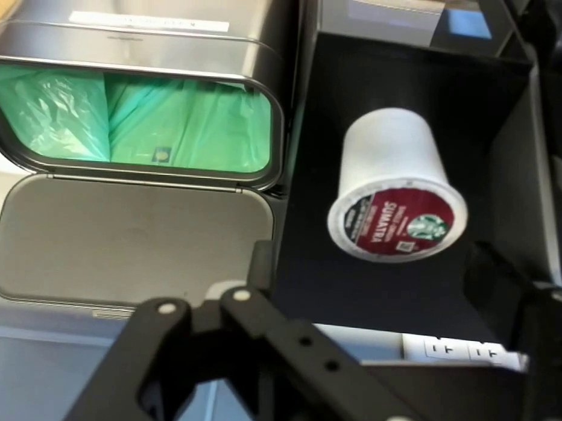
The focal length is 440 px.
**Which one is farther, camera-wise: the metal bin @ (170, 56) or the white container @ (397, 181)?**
The metal bin

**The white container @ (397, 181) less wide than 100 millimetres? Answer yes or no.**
Yes

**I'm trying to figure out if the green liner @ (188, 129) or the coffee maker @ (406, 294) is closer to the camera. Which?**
The coffee maker

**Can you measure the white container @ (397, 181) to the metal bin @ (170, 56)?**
23 centimetres

